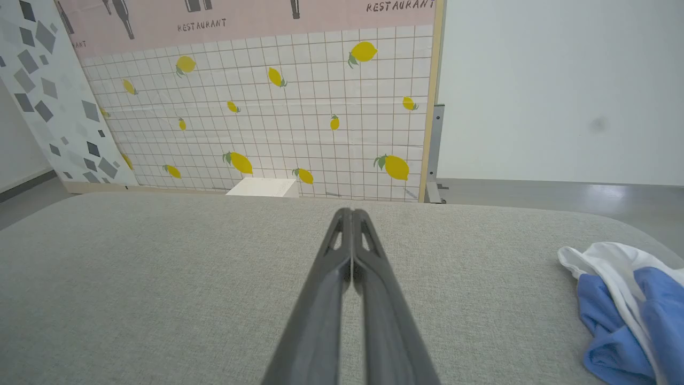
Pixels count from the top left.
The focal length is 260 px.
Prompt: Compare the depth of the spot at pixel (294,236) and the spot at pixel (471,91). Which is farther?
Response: the spot at pixel (471,91)

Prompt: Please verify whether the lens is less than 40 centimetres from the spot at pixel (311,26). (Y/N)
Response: N

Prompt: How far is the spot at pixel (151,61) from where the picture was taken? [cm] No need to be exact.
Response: 88 centimetres

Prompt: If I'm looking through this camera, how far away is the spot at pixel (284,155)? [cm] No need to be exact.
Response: 96 centimetres

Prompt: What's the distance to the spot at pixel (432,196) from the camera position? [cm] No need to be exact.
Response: 93 centimetres

